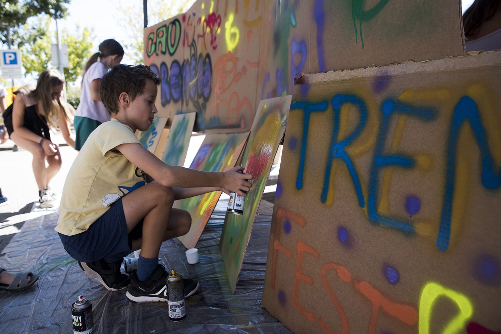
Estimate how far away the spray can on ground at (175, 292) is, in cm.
195.3
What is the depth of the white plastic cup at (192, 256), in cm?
277.0
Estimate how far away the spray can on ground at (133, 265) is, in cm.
262.7
